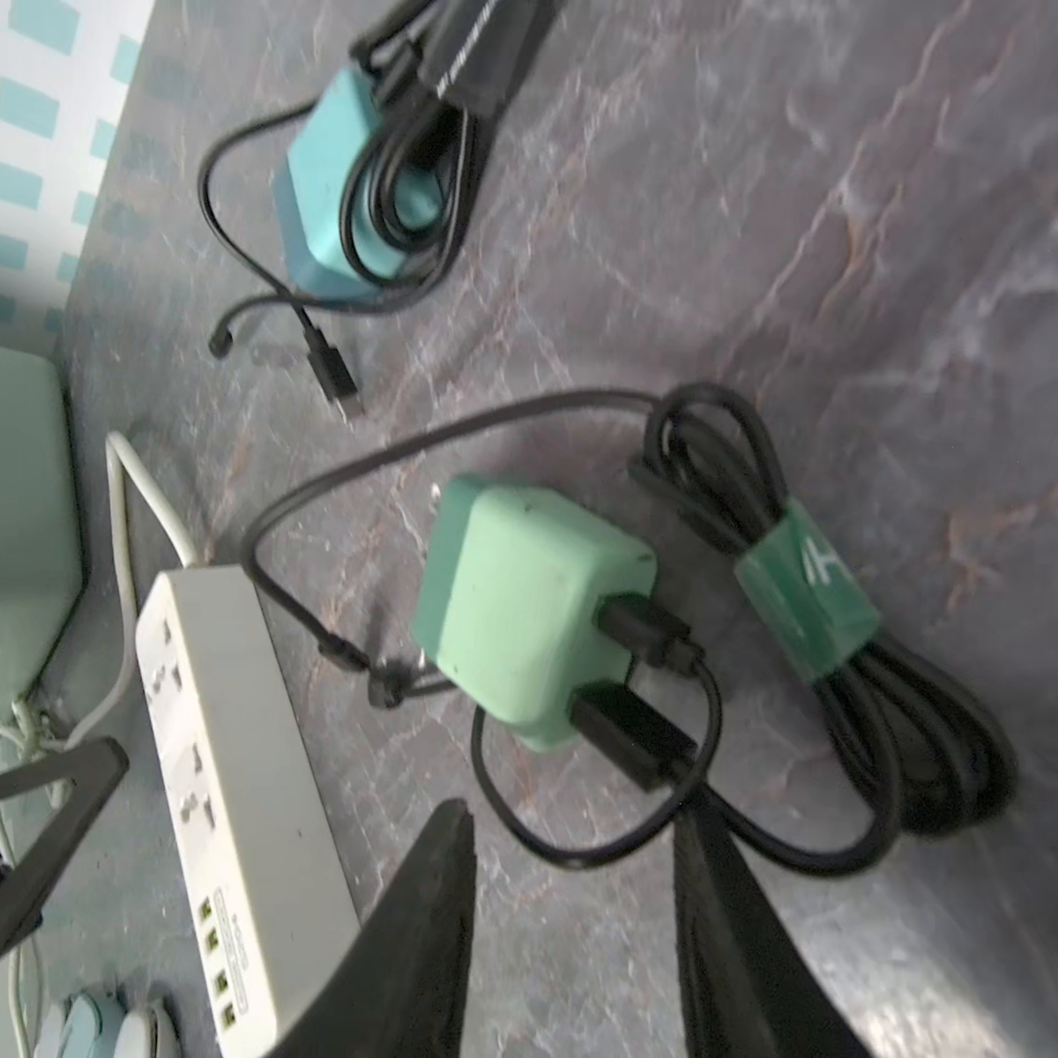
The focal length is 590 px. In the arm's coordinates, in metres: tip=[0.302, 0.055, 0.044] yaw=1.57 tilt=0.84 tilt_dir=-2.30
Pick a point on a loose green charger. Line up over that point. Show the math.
Loose green charger: pixel (524, 614)
Spot straight below the gripper: (685, 781)
Offset right in the image ~ -0.020 m
Offset up in the image ~ 0.033 m
Image right, in the arm's axes = (cos(yaw), sin(yaw)) = (cos(1.57), sin(1.57)) = (0.001, 1.000)
Image up, in the arm's axes = (-sin(yaw), cos(yaw)) = (-1.000, 0.001)
Move = offset right * image right + offset up * image up = -0.020 * (0.001, 1.000) + 0.033 * (-1.000, 0.001) = (-0.033, -0.020) m
Target = tip + move = (0.302, 0.055) + (-0.033, -0.020) = (0.269, 0.035) m
Length of the move = sqrt((-0.033)**2 + (-0.020)**2) = 0.039 m
Already lined up (within 0.02 m)? 0.039 >= 0.02, so no
